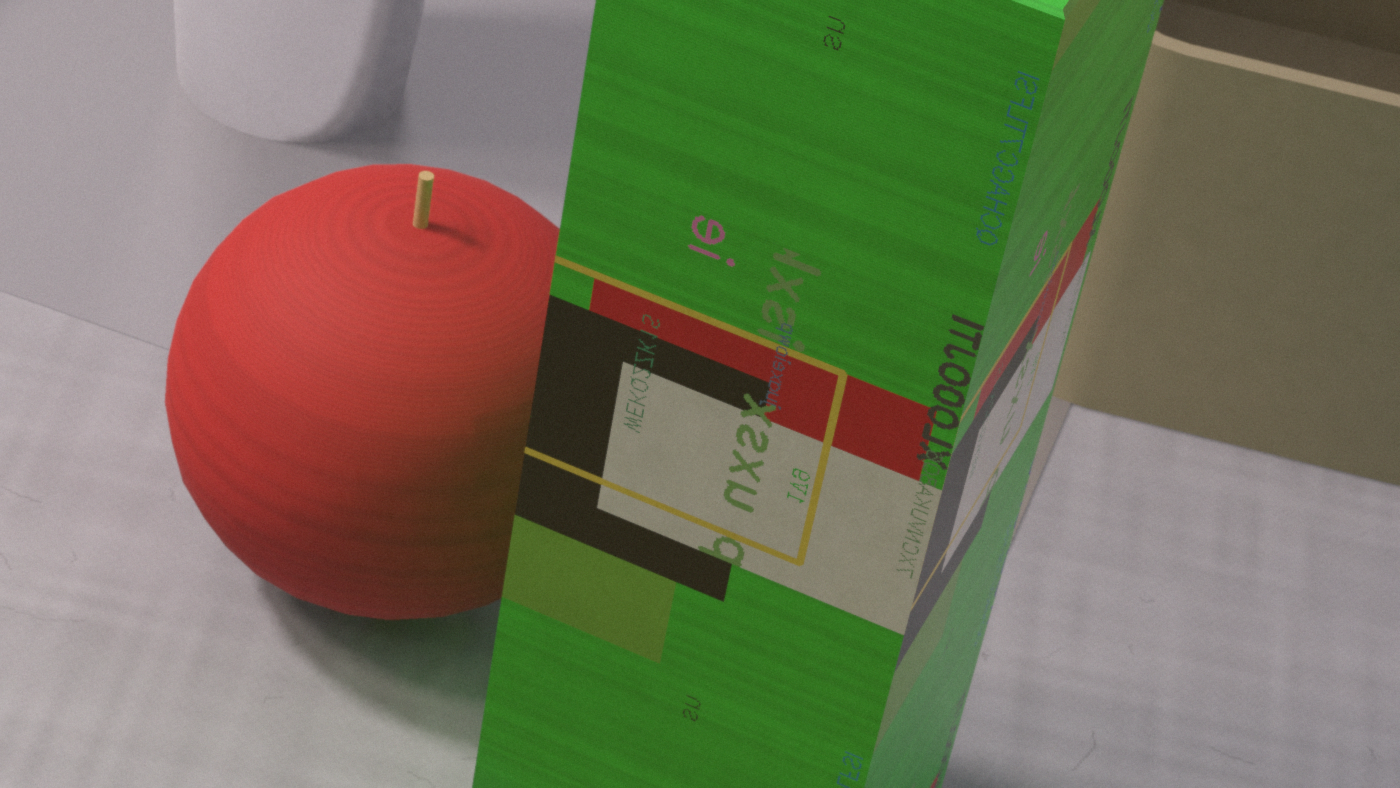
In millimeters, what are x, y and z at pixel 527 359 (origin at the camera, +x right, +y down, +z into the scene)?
(-28, -6, 578)

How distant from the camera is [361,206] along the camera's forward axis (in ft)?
1.93

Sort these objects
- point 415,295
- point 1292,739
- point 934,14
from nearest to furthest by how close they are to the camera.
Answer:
point 934,14
point 415,295
point 1292,739

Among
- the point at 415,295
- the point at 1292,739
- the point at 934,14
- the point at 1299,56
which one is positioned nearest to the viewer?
the point at 934,14

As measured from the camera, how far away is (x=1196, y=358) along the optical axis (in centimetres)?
68.0

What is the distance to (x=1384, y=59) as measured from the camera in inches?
31.49

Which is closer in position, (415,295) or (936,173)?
(936,173)

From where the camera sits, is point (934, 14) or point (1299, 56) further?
point (1299, 56)

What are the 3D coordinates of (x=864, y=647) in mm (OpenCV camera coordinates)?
(24, 36, 502)

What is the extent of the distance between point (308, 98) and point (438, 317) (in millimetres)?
151

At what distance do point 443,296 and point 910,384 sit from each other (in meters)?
0.12

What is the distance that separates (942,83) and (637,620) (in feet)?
0.37

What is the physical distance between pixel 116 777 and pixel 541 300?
106mm

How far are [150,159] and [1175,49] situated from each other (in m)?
0.21

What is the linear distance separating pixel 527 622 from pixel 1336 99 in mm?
200

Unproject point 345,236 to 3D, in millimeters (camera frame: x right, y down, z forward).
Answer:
(-59, -26, 582)

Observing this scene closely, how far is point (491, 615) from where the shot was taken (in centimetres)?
62.4

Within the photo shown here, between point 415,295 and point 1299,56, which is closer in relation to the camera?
point 415,295

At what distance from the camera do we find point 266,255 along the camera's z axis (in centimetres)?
58.3

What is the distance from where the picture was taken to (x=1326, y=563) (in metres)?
0.67

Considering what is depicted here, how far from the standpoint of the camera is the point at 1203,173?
653 millimetres

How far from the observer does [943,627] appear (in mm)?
533

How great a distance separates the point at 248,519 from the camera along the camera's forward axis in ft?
1.92
